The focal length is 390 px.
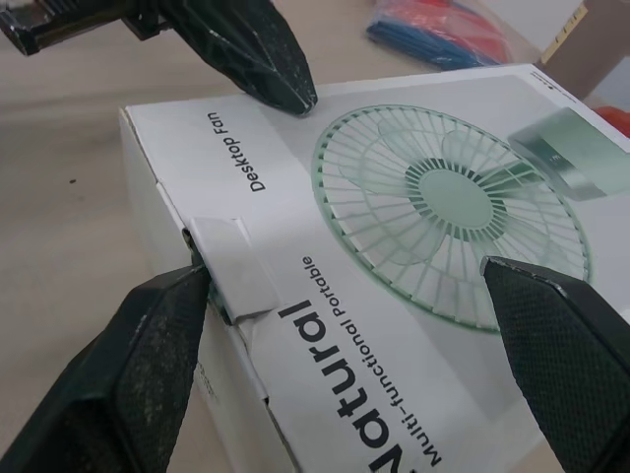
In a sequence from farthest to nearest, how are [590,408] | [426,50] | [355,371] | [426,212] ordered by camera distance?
[426,50] → [426,212] → [355,371] → [590,408]

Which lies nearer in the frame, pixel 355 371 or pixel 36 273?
pixel 355 371

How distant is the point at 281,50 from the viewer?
0.490 ft

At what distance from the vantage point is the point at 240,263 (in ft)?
0.355

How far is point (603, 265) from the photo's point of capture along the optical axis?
14.7 centimetres

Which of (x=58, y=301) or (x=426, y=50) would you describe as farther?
(x=426, y=50)

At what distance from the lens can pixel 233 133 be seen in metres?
0.142

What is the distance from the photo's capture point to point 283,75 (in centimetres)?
14.6

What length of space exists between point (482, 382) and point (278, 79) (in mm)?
124

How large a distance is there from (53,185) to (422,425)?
0.207 m

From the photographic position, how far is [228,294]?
0.101 meters

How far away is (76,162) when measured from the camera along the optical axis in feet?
0.697

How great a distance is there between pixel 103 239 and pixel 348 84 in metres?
0.141

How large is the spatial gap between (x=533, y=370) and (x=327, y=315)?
0.050m

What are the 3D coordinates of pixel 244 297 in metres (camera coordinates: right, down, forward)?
(-0.019, 0.015, 0.102)

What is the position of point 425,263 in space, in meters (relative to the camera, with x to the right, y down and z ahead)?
(0.036, 0.008, 0.125)

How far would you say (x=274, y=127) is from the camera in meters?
0.148

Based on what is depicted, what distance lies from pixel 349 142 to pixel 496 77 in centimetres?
13.0

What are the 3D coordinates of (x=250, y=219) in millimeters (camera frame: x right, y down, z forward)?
(-20, -6, 120)

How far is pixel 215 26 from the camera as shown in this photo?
144 millimetres

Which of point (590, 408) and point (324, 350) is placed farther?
point (324, 350)

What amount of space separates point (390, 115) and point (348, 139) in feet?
0.099

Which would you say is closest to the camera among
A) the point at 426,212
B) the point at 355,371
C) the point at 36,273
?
the point at 355,371
